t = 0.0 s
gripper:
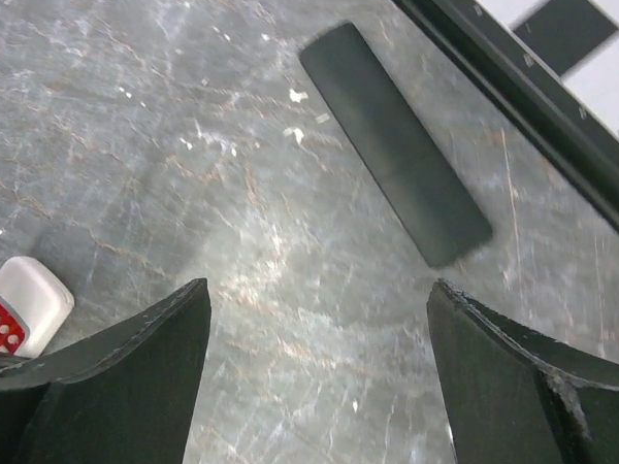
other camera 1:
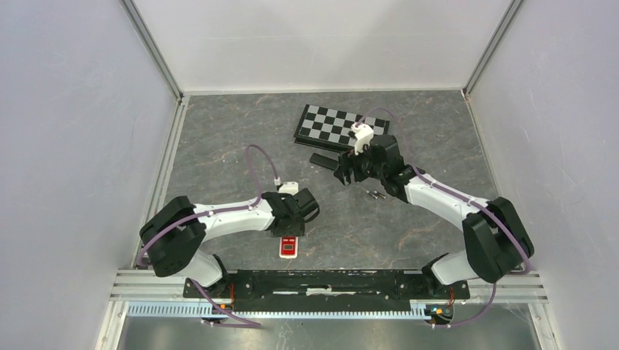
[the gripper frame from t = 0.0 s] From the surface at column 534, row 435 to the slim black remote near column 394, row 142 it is 191 millimetres.
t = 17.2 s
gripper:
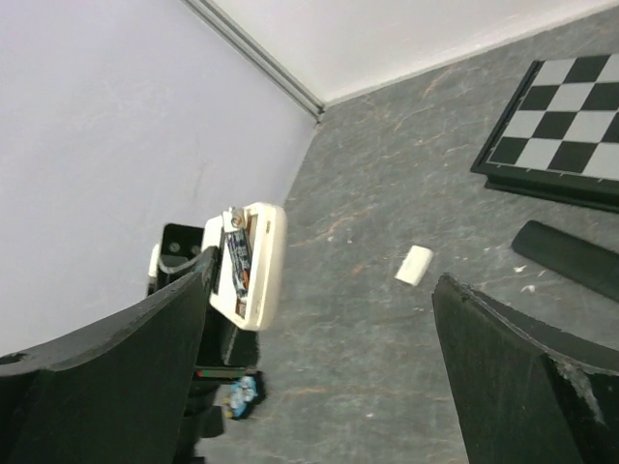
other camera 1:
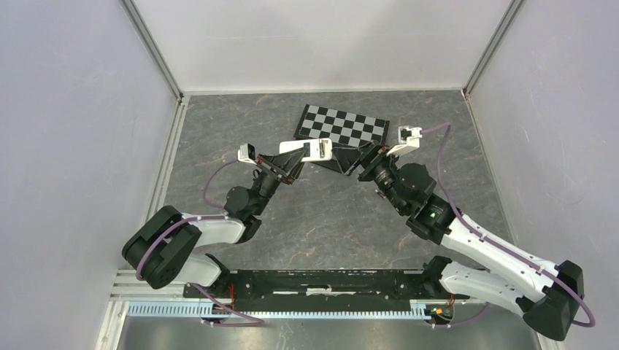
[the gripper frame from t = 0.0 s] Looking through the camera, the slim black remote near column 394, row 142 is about 245 millimetres away.
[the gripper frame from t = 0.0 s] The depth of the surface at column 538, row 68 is 206 millimetres.
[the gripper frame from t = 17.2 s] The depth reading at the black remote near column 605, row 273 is 348 millimetres.
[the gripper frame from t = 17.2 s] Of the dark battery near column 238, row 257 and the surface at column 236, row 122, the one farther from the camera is the surface at column 236, row 122.
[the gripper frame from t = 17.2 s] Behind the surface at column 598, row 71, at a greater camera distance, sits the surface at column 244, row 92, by 459 millimetres.
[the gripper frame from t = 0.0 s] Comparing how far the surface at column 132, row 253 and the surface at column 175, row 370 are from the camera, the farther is the surface at column 132, row 253.
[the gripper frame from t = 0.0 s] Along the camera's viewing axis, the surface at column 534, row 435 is 73 millimetres out.
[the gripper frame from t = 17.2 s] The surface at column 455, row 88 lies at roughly 627 millimetres from the camera.
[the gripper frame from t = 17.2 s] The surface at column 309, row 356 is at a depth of 579 millimetres.
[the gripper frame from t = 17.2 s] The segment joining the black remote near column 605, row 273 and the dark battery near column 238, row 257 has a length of 330 millimetres.
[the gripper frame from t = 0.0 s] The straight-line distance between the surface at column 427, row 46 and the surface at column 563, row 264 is 144 millimetres.
